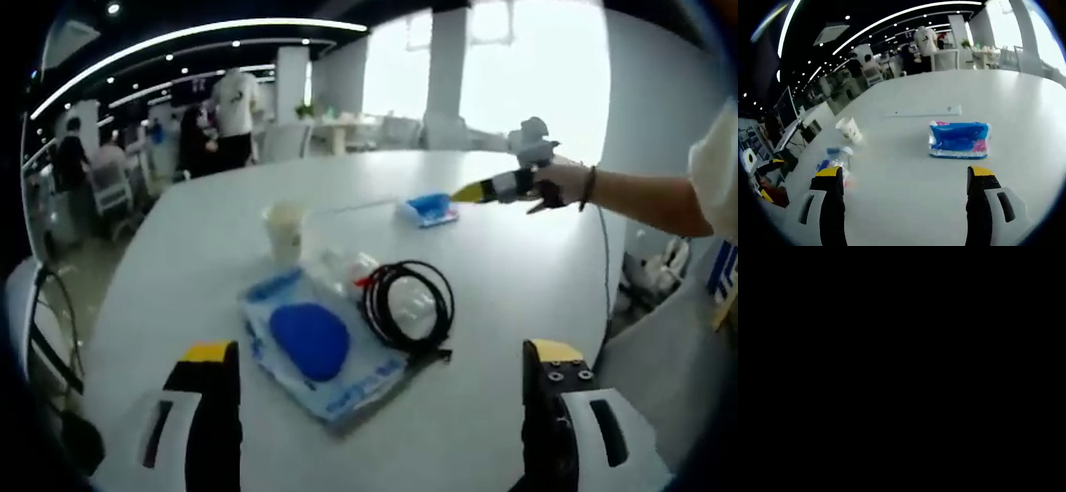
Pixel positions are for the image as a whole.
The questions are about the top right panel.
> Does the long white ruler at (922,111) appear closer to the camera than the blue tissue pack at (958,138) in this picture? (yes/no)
No
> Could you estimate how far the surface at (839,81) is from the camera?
428 cm
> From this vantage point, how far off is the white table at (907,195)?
17 cm
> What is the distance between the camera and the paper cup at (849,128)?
30 cm
